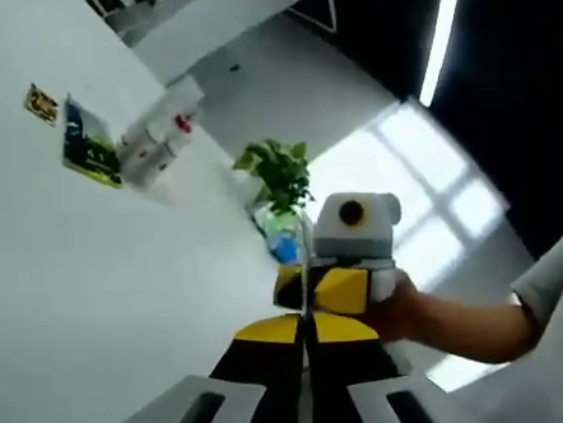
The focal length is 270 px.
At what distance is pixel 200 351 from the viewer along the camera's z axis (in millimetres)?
301

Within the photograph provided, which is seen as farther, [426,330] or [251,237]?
[251,237]

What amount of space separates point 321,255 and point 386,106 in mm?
2953

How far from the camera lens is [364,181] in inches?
100.93

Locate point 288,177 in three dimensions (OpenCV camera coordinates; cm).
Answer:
(3.0, -14.6, 116.6)

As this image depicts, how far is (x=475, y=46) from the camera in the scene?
1617mm

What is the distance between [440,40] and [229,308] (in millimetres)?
2198

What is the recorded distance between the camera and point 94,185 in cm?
30.3

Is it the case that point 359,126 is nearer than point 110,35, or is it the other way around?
point 110,35

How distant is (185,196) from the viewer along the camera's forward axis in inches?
23.81

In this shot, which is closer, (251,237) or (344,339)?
(344,339)

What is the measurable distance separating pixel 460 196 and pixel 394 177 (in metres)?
0.759

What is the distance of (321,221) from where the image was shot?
25.6 cm

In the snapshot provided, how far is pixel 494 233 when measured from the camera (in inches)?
85.16

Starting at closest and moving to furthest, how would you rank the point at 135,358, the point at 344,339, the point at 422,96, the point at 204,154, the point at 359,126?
the point at 344,339 < the point at 135,358 < the point at 204,154 < the point at 422,96 < the point at 359,126

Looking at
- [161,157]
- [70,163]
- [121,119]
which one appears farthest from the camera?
[121,119]

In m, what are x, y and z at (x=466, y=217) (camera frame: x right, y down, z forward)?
(1.867, 0.092, 2.275)

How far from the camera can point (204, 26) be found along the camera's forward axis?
7.529ft

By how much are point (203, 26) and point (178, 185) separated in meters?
2.592

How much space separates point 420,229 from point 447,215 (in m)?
0.334

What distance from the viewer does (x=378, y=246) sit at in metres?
0.230

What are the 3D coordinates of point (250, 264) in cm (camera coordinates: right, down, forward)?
(-8.5, 14.3, 72.2)

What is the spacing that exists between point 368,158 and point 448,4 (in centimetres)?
170.4
